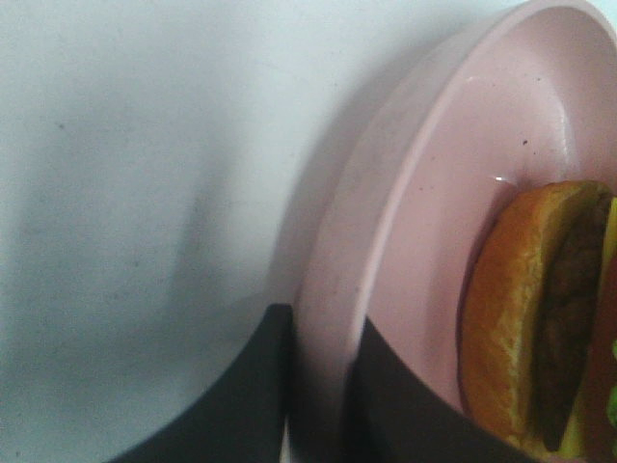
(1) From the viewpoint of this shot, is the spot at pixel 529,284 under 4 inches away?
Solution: no
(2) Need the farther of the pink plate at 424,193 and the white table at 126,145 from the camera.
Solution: the pink plate
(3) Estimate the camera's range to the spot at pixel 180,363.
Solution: 4.7 inches
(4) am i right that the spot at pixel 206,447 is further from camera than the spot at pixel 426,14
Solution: no
